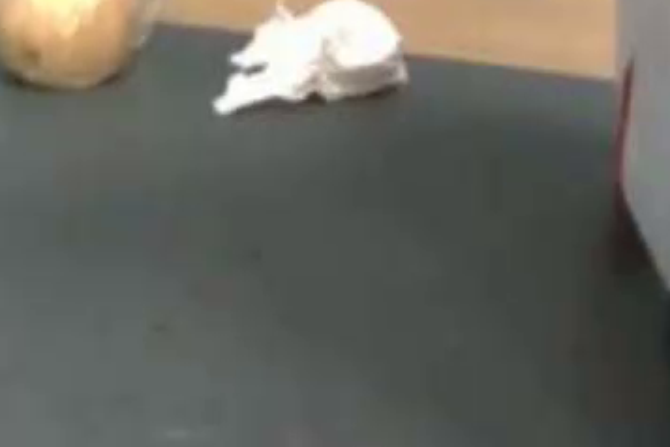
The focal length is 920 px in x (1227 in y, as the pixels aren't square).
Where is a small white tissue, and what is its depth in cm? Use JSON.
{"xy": [333, 51], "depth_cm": 48.4}
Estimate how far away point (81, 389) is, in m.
0.292
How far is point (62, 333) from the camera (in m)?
0.315
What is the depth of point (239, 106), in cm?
47.6
